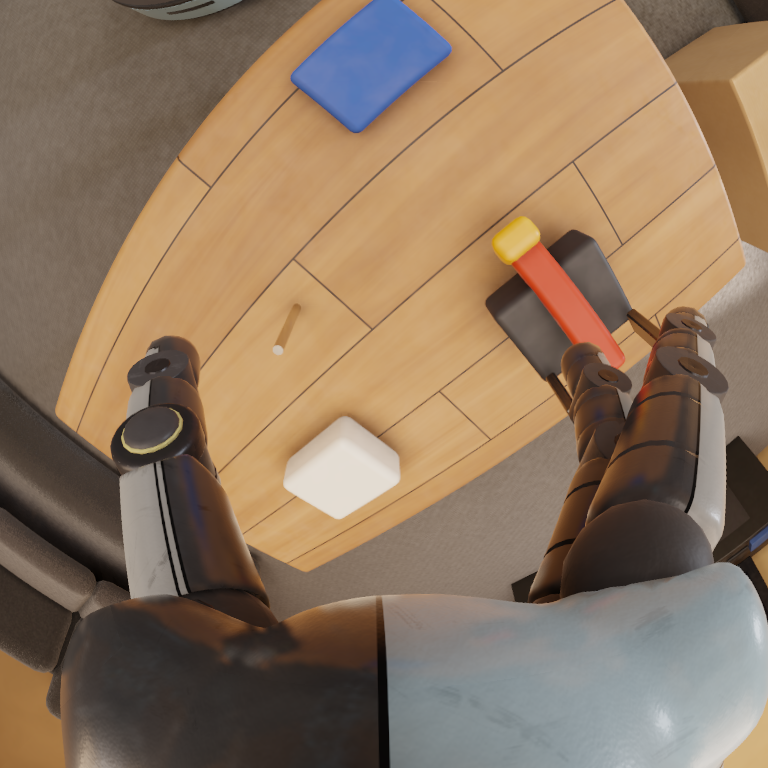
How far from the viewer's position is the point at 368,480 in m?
0.49

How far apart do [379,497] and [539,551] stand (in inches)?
79.85

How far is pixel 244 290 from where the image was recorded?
406mm

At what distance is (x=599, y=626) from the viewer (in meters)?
0.03

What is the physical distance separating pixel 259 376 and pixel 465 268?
0.28 meters

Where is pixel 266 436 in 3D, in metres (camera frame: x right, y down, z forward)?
(-0.165, 0.074, 0.524)

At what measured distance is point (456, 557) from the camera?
211.1 cm

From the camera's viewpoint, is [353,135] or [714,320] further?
[714,320]

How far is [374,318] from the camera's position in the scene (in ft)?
1.41

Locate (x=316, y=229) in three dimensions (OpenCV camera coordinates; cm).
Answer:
(-6.9, -15.9, 37.2)

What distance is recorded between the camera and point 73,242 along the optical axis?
1036mm

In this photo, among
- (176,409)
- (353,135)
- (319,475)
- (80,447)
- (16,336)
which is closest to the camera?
(176,409)

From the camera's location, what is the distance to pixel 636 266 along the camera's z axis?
15.47 inches

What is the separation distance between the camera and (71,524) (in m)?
1.40

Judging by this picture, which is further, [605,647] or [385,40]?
[385,40]

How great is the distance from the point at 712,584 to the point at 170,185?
46.6 centimetres

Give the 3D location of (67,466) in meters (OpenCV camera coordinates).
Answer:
(-1.531, 0.399, 1.405)

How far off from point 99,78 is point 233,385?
126.0cm

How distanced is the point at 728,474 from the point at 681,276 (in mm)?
2185

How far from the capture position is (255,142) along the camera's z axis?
0.32 metres

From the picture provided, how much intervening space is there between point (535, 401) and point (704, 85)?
946 millimetres

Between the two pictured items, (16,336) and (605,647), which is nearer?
(605,647)

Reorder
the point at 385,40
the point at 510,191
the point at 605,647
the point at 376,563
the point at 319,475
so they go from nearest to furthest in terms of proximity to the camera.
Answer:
1. the point at 605,647
2. the point at 385,40
3. the point at 510,191
4. the point at 319,475
5. the point at 376,563
